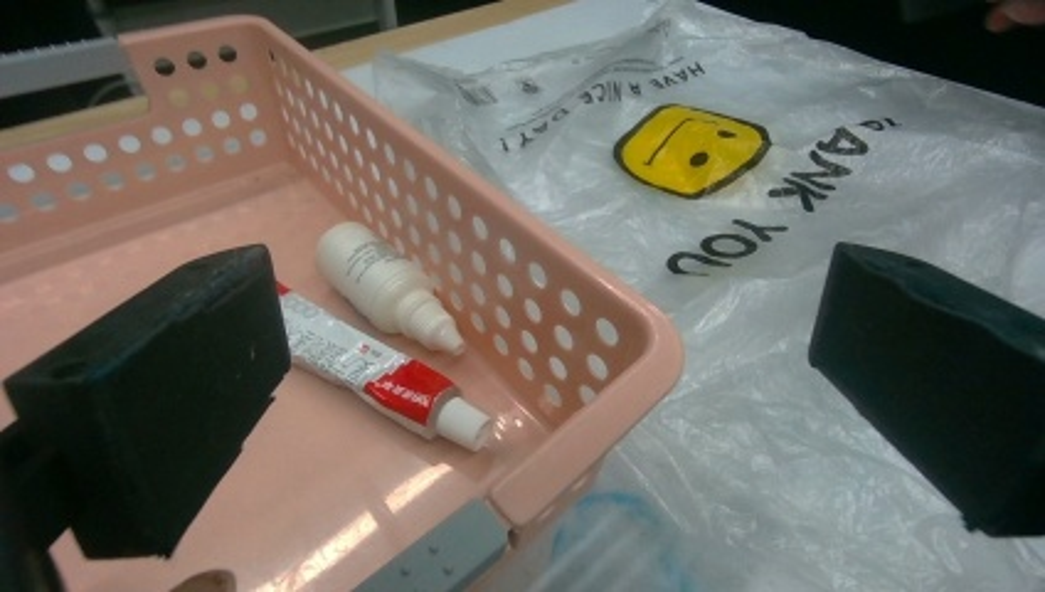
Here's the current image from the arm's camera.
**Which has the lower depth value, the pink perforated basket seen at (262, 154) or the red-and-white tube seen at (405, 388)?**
red-and-white tube

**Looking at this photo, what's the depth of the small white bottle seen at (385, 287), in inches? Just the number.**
8.6

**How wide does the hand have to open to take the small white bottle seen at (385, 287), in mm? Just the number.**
29

